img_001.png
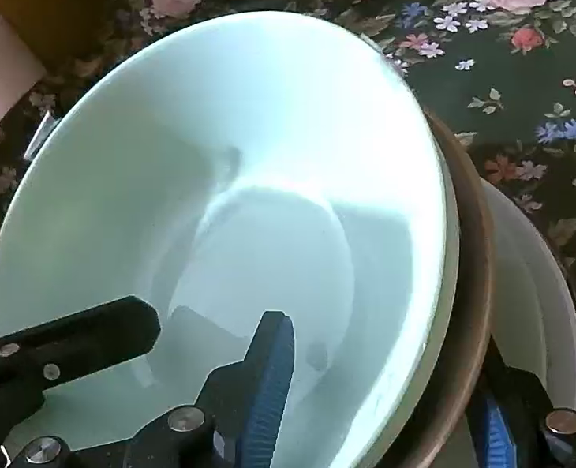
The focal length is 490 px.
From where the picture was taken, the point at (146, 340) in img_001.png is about 148 mm away.
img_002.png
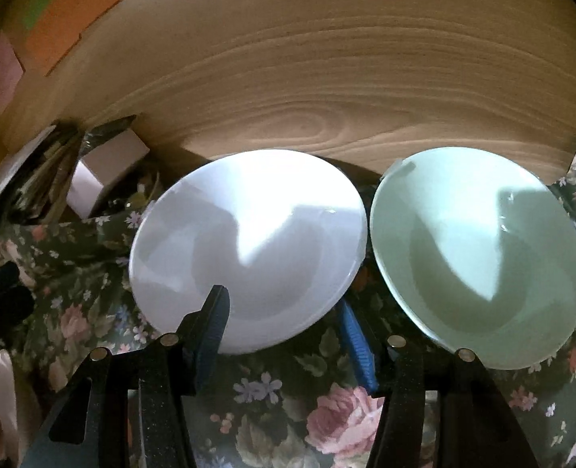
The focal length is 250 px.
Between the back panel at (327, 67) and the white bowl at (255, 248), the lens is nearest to the back panel.
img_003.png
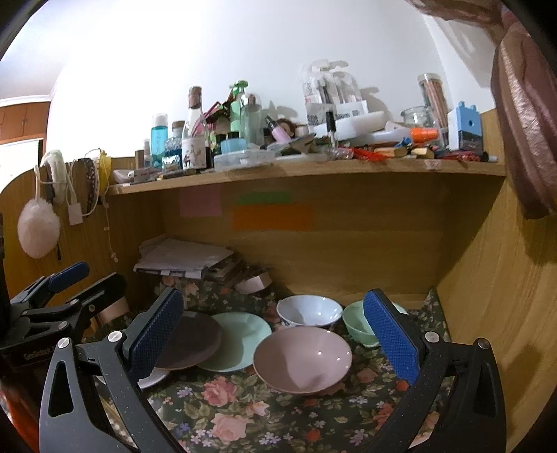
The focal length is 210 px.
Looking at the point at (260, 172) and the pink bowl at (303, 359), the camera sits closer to the point at (260, 172).
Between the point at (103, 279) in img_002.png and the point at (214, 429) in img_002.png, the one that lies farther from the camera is the point at (103, 279) in img_002.png.
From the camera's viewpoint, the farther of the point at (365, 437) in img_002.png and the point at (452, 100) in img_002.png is the point at (452, 100) in img_002.png.
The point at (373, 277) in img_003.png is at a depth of 468 mm.
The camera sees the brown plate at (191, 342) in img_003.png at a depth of 397 mm.
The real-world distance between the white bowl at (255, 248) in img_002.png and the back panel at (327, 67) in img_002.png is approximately 135 mm.
